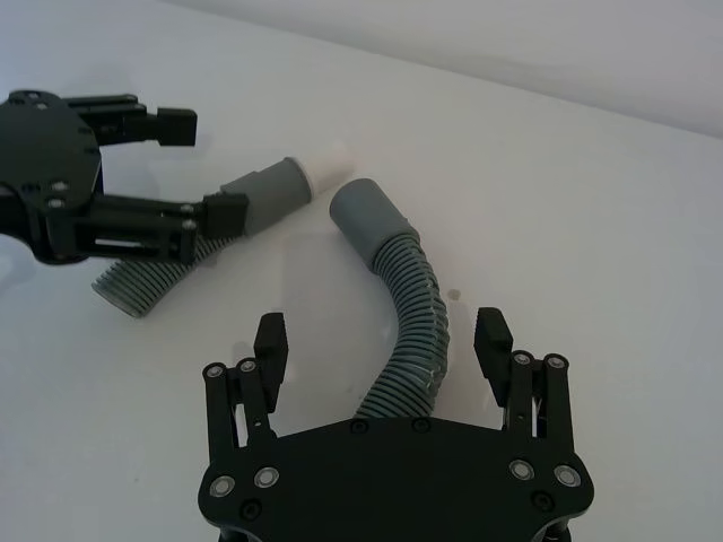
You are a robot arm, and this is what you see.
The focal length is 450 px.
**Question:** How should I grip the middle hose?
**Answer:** Grip it gently by its smooth gray cuff so the flexible ribbed part isn't crushed.

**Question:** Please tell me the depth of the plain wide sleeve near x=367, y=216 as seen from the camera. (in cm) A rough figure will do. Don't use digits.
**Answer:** Nineteen centimetres

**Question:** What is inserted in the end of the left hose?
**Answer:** a white cylindrical piece

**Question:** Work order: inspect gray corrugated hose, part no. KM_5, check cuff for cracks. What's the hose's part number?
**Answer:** KM_5

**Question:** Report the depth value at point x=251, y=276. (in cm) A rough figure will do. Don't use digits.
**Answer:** Twenty-one centimetres

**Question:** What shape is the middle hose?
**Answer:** a curved, ribbed tube

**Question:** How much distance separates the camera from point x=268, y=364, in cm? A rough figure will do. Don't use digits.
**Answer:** Fifteen centimetres

